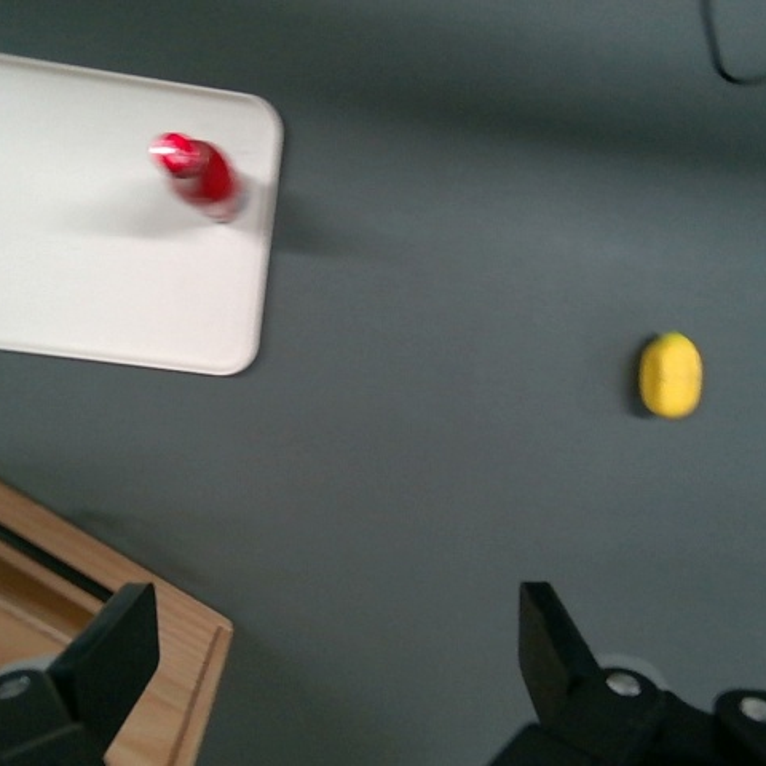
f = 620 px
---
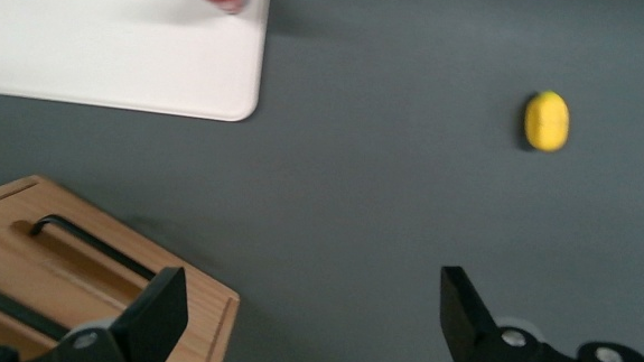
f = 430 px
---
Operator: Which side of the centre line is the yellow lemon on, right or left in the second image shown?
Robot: Right
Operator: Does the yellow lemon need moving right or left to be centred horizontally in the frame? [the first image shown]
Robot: Left
